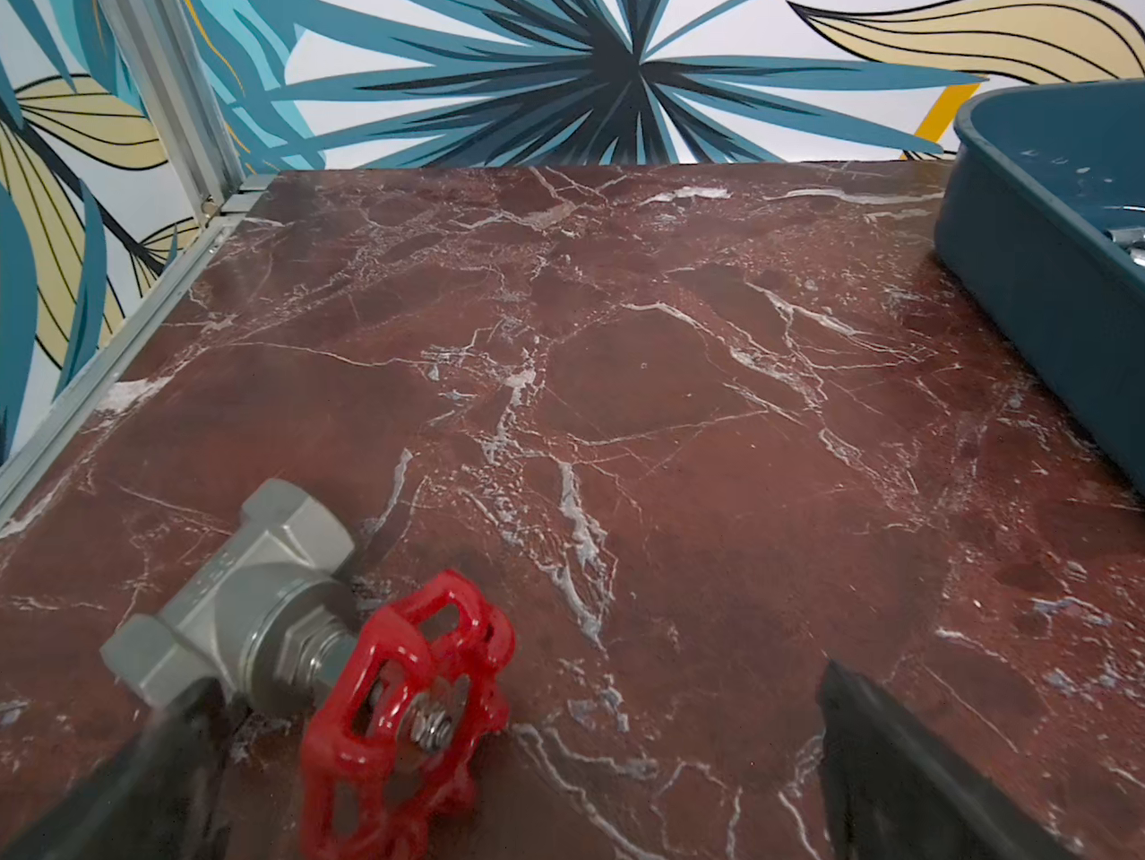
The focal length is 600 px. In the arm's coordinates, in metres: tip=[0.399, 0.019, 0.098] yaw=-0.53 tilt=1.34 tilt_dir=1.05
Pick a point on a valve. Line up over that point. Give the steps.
Valve: at (262, 626)
Spot straight below the gripper: (537, 855)
Error right in the image ≈ -0.069 m
Error up in the image ≈ 0.037 m
Image right, in the arm's axes = (cos(yaw), sin(yaw)) = (cos(-0.53), sin(-0.53)) = (0.863, -0.506)
Image up, in the arm's axes = (-sin(yaw), cos(yaw)) = (0.506, 0.863)
Move = error right × image right + error up × image up = -0.069 × (0.863, -0.506) + 0.037 × (0.506, 0.863) = (-0.041, 0.067) m
New position = tip + move = (0.399, 0.019) + (-0.041, 0.067) = (0.358, 0.086) m
Length of the move = √((-0.041)² + 0.067²) = 0.079 m
Lined up to begin with (within 0.02 m)? 0.079 ≥ 0.02, so no
